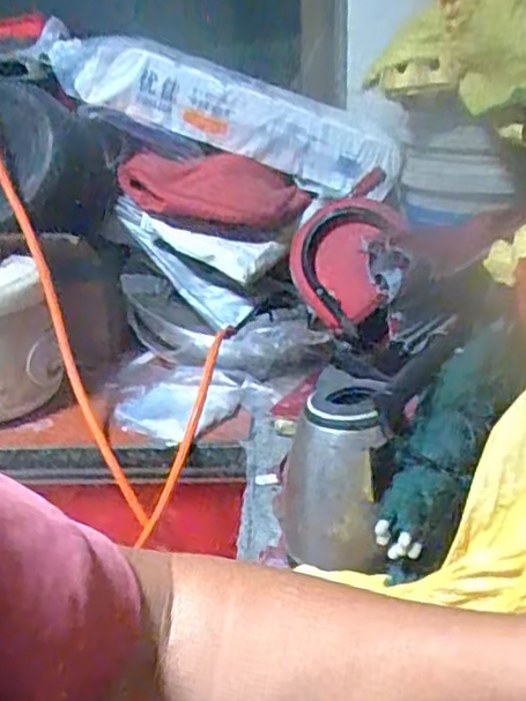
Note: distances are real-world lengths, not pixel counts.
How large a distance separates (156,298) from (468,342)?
2.316ft

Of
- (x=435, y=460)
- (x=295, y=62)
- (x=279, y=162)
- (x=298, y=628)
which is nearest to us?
(x=298, y=628)

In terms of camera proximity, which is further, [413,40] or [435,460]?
[413,40]

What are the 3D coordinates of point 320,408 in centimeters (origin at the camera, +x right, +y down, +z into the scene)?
(5.6, 5.6, 74.6)

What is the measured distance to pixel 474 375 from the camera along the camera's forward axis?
2.491ft

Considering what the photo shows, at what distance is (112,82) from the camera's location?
49.90 inches

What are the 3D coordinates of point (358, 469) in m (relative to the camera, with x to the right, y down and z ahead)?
(0.090, 0.112, 0.725)

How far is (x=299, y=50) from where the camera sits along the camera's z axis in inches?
62.48

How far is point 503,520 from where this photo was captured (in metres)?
0.564

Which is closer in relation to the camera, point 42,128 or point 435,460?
point 435,460

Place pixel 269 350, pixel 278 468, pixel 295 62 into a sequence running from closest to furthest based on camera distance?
pixel 278 468 → pixel 269 350 → pixel 295 62

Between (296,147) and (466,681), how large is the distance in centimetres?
110.7

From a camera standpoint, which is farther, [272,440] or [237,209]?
[237,209]

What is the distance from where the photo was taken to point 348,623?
0.318 m

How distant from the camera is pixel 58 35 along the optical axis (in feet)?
4.242

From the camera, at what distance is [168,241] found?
125.7 centimetres

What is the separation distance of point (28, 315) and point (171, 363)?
0.857 ft

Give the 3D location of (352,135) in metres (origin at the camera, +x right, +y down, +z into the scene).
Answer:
(0.144, -0.348, 1.264)

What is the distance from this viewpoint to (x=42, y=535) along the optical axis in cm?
28.6

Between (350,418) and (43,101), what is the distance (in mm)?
820

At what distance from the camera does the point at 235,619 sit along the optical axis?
324 mm

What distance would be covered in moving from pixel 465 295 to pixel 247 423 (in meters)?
0.447

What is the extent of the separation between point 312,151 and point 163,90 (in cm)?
26.5
